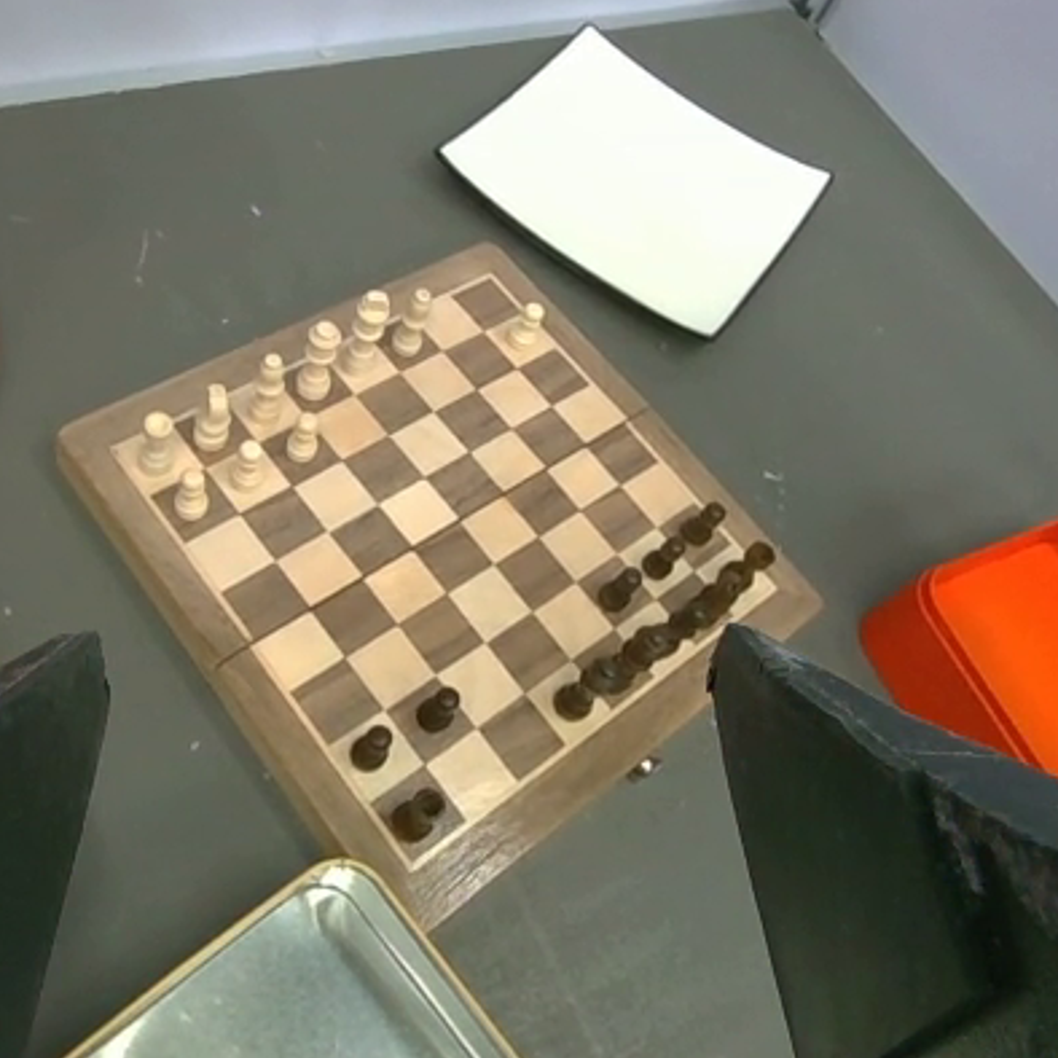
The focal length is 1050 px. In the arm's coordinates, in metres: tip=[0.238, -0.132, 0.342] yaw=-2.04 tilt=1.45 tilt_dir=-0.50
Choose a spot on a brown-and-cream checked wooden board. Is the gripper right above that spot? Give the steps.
Brown-and-cream checked wooden board: pixel (487, 479)
Going straight down, the gripper lands at: (234, 999)
Gap right in the image: about 0.106 m
Gap up in the image: about 0.247 m
Image right, in the arm's axes = (cos(yaw), sin(yaw)) = (cos(-2.04), sin(-2.04)) = (-0.452, -0.892)
Image up, in the arm's axes = (-sin(yaw), cos(yaw)) = (0.892, -0.452)
Move = gap right * image right + gap up * image up = 0.106 * (-0.452, -0.892) + 0.247 * (0.892, -0.452) = (0.172, -0.206) m
New position = tip + move = (0.238, -0.132) + (0.172, -0.206) = (0.410, -0.338) m
Distance to move = sqrt(0.172^2 + (-0.206)^2) = 0.268 m
Lined up (within 0.02 m)? 0.268 >= 0.02, so no
